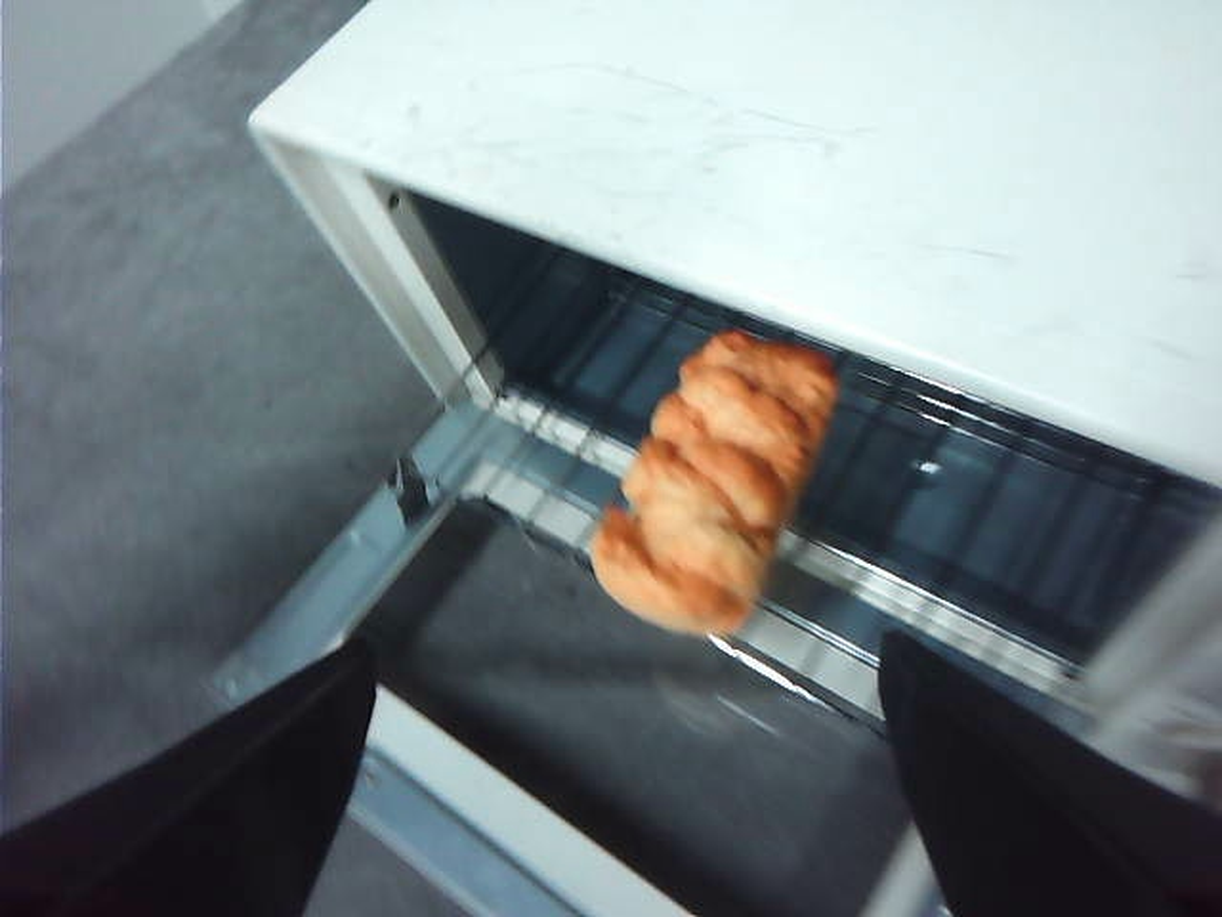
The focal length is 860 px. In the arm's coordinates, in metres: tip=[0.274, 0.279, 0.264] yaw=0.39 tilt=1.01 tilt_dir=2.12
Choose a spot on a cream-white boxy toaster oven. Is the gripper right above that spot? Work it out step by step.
Cream-white boxy toaster oven: pixel (961, 199)
Where the gripper would land: (780, 909)
Error right in the picture ≈ 0.071 m
Error up in the picture ≈ 0.114 m
Picture right, in the arm's axes = (cos(yaw), sin(yaw)) = (cos(0.39), sin(0.39)) = (0.925, 0.380)
Picture up, in the arm's axes = (-sin(yaw), cos(yaw)) = (-0.380, 0.925)
Move = error right × picture right + error up × picture up = 0.071 × (0.925, 0.380) + 0.114 × (-0.380, 0.925) = (0.022, 0.132) m
Goal = tip + move = (0.274, 0.279) + (0.022, 0.132) = (0.296, 0.411) m
Distance to move = √(0.022² + 0.132²) = 0.134 m
Lined up (within 0.02 m)? 0.134 ≥ 0.02, so no
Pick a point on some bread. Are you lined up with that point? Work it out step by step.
Bread: pixel (718, 472)
Where the gripper would land: (780, 909)
Error right in the picture ≈ 0.003 m
Error up in the picture ≈ 0.102 m
Picture right, in the arm's axes = (cos(yaw), sin(yaw)) = (cos(0.39), sin(0.39)) = (0.925, 0.380)
Picture up, in the arm's axes = (-sin(yaw), cos(yaw)) = (-0.380, 0.925)
Move = error right × picture right + error up × picture up = 0.003 × (0.925, 0.380) + 0.102 × (-0.380, 0.925) = (-0.036, 0.095) m
Goal = tip + move = (0.274, 0.279) + (-0.036, 0.095) = (0.238, 0.374) m
Distance to move = √((-0.036)² + 0.095²) = 0.102 m
Lined up (within 0.02 m)? 0.102 ≥ 0.02, so no
